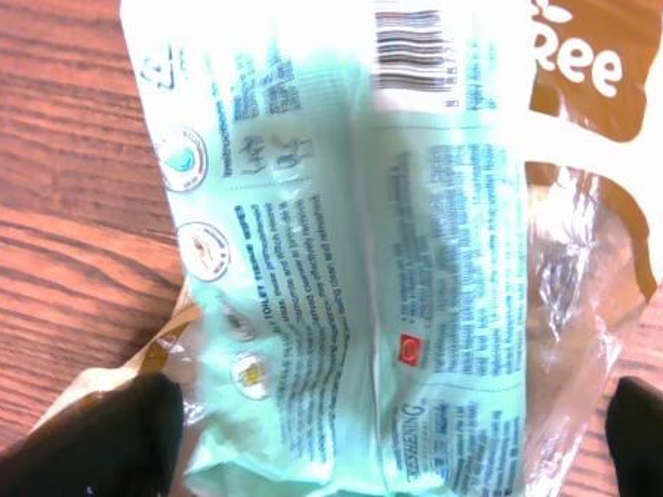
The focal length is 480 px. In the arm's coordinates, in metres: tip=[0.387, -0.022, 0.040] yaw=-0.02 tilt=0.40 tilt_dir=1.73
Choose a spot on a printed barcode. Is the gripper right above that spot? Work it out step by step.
Printed barcode: at (418, 67)
Spot straight below the gripper: (380, 402)
Error right in the picture ≈ 0.007 m
Error up in the picture ≈ 0.061 m
Picture right, in the arm's axes = (cos(yaw), sin(yaw)) = (cos(-0.02), sin(-0.02)) = (1.000, -0.020)
Picture up, in the arm's axes = (-sin(yaw), cos(yaw)) = (0.020, 1.000)
Move = error right * picture right + error up * picture up = 0.007 * (1.000, -0.020) + 0.061 * (0.020, 1.000) = (0.008, 0.061) m
New position = tip + move = (0.387, -0.022) + (0.008, 0.061) = (0.395, 0.039) m
Distance to move = sqrt(0.008^2 + 0.061^2) = 0.062 m
Lined up (within 0.02 m)? 0.062 >= 0.02, so no
